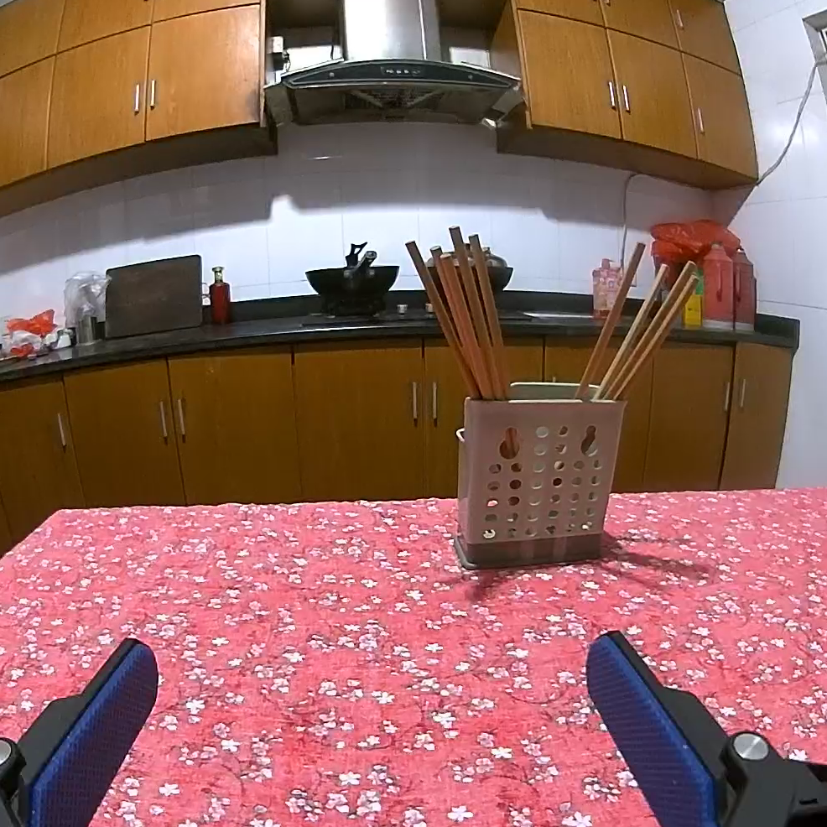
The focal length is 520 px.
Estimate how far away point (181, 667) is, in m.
0.313
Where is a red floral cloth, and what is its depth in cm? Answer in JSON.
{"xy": [371, 803], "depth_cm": 21.7}
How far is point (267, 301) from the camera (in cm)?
191.5
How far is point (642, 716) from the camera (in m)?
0.082
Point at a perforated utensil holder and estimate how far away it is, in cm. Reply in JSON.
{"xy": [539, 451], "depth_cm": 39.3}
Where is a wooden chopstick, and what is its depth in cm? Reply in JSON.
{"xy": [627, 345], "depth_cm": 36.7}
